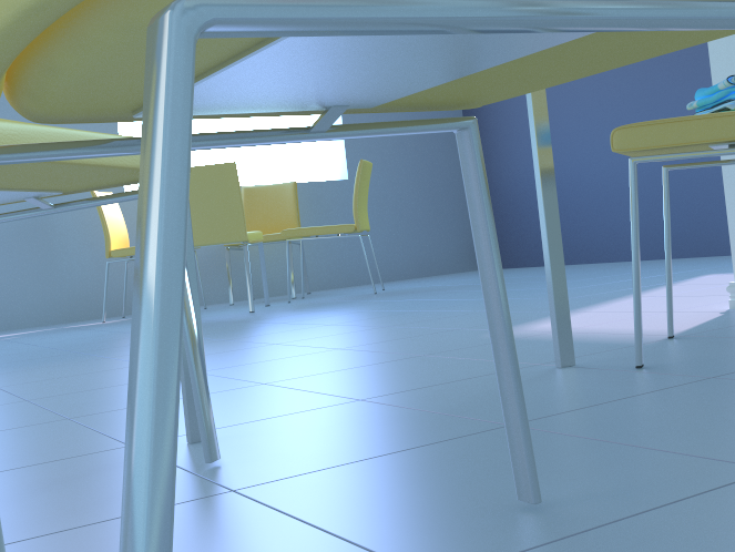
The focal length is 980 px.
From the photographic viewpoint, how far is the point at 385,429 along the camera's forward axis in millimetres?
1261

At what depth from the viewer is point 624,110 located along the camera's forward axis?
556 cm

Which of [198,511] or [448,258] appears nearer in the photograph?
[198,511]

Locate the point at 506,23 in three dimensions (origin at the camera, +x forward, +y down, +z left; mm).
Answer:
(370, -97, -53)

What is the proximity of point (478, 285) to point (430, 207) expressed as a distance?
212 centimetres

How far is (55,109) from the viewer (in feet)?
1.92

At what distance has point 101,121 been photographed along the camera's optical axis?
65cm

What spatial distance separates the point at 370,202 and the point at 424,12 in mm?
6296

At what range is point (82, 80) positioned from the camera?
508mm

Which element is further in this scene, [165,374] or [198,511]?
[198,511]

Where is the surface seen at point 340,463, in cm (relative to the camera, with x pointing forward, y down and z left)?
(109, 20, 3)

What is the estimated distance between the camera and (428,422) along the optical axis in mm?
1272

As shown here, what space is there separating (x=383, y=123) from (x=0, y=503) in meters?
0.64

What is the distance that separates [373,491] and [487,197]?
32 centimetres

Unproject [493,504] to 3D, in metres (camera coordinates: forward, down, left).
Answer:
(0.85, 0.20, -0.11)

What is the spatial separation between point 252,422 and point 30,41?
104 cm

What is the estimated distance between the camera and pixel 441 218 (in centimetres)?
689

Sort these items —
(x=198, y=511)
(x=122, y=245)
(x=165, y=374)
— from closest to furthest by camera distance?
(x=165, y=374)
(x=198, y=511)
(x=122, y=245)

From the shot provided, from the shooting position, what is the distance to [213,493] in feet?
3.35

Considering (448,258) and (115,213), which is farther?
(448,258)

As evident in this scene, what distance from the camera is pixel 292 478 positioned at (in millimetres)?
1048

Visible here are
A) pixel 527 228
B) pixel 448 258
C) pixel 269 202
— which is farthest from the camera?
pixel 448 258

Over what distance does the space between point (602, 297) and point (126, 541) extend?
290 centimetres
